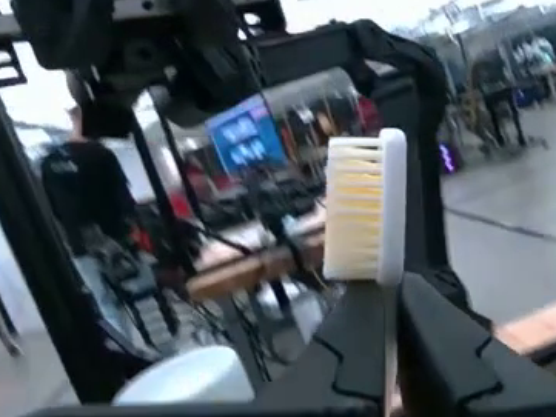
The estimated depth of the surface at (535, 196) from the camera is 3.97 m.
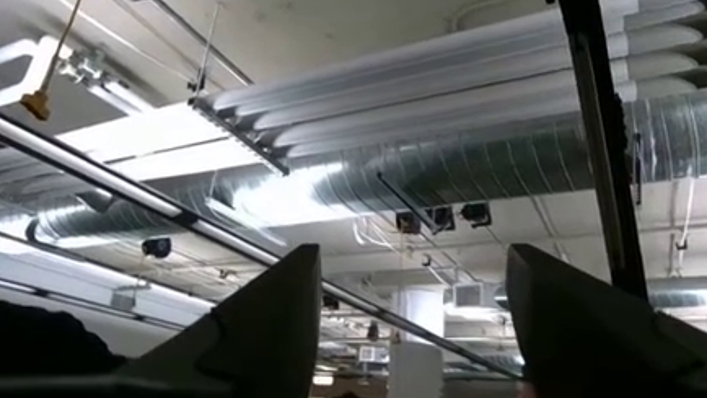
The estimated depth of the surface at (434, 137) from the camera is 2.84 m.
